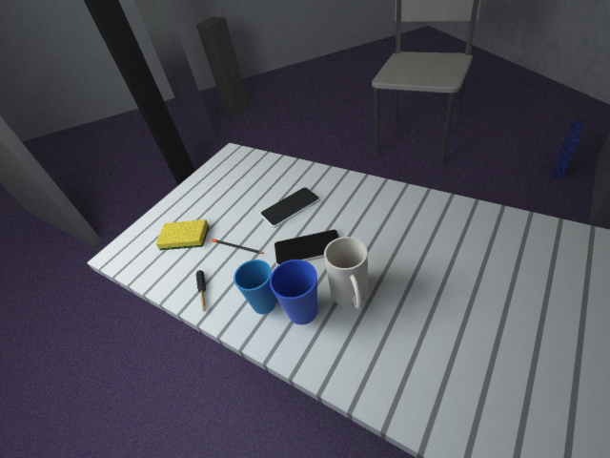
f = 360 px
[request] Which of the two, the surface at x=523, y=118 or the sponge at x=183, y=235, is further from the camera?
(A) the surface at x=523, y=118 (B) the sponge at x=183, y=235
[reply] (A)
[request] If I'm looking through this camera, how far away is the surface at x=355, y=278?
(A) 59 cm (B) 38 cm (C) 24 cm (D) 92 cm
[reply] (A)
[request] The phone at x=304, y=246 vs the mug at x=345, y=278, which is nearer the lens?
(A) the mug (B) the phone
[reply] (A)
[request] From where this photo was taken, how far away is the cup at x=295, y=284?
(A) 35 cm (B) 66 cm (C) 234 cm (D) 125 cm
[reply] (B)
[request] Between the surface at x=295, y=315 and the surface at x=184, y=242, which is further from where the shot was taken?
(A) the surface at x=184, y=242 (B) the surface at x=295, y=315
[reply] (A)
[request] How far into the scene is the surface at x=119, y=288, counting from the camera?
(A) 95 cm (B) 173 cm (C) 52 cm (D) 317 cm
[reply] (B)
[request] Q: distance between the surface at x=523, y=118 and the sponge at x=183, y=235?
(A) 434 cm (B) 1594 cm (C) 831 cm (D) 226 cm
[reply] (D)
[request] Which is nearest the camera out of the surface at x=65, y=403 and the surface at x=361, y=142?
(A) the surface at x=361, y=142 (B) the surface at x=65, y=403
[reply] (B)
